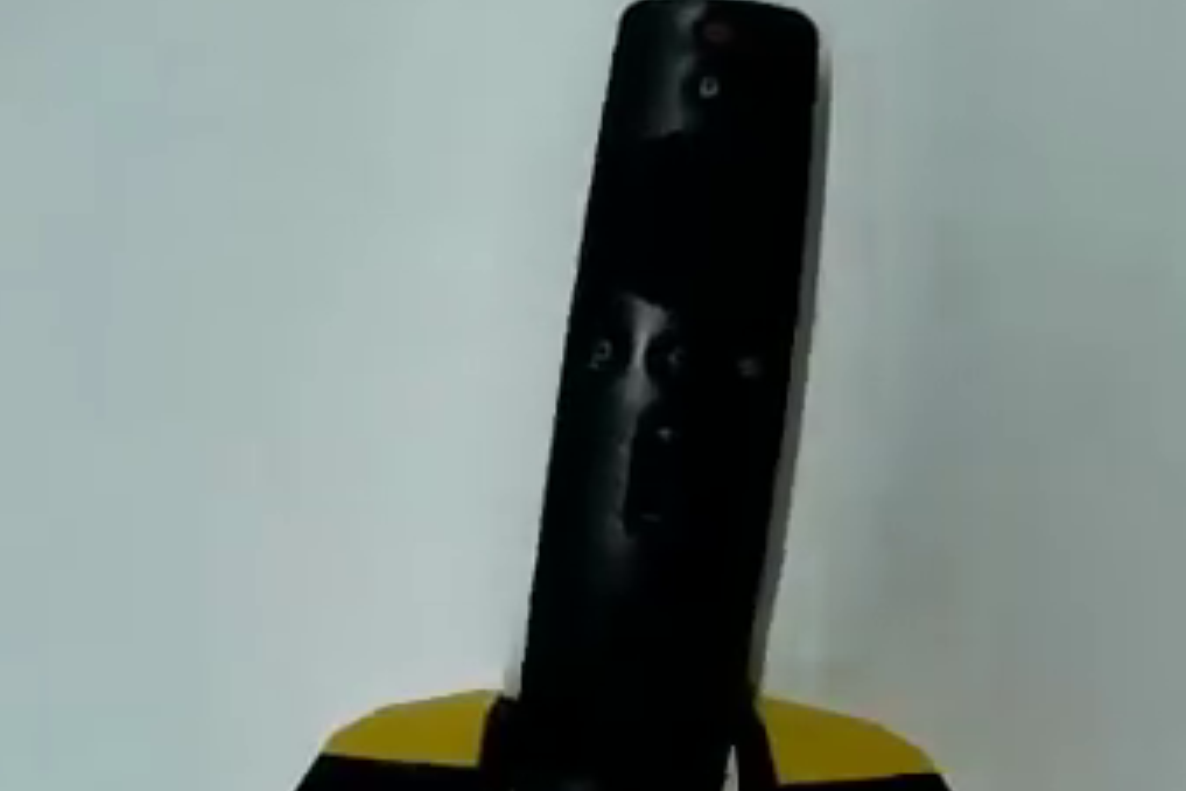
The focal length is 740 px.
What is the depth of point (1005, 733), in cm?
11.2
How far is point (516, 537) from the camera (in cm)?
12.7
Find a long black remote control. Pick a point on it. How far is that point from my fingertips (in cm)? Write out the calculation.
Where the fingertips would meet: at (624, 615), depth ~ 12.4 cm
Long black remote control: at (694, 225), depth ~ 11.2 cm
Ahead = object depth - fingertip depth = 11.2 - 12.4 = -1.2 cm
Right of the fingertips ~ 1.1 cm
Down from the fingertips ~ -6.6 cm
Total distance = sqrt(ahead**2 + right**2 + down**2) = sqrt((-1.2)**2 + 1.1**2 + (-6.6)**2) = 6.8 cm
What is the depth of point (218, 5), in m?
0.152
